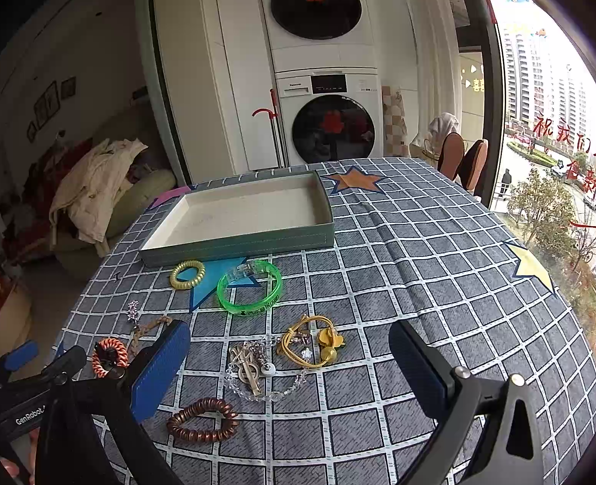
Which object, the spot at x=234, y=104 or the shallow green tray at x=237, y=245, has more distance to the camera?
Measured from the camera, the farther of the spot at x=234, y=104 and the shallow green tray at x=237, y=245 is the spot at x=234, y=104.
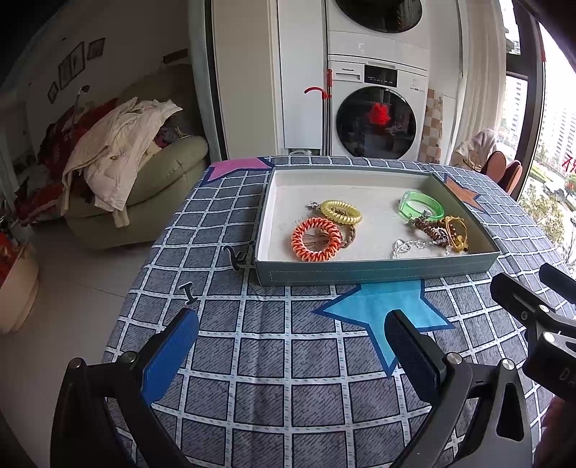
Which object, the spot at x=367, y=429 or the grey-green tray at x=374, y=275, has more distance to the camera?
Measured from the camera, the farther of the spot at x=367, y=429 and the grey-green tray at x=374, y=275 is the grey-green tray at x=374, y=275.
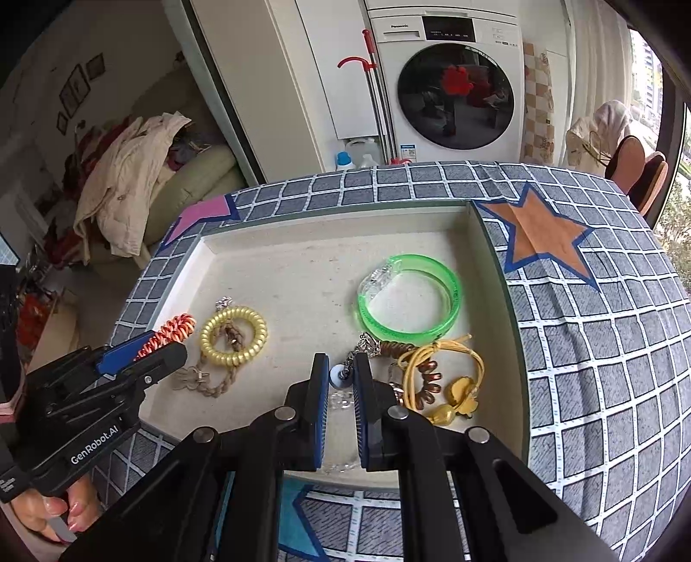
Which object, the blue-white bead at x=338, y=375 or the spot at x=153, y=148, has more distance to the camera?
Measured from the camera, the farther of the blue-white bead at x=338, y=375 and the spot at x=153, y=148 is the spot at x=153, y=148.
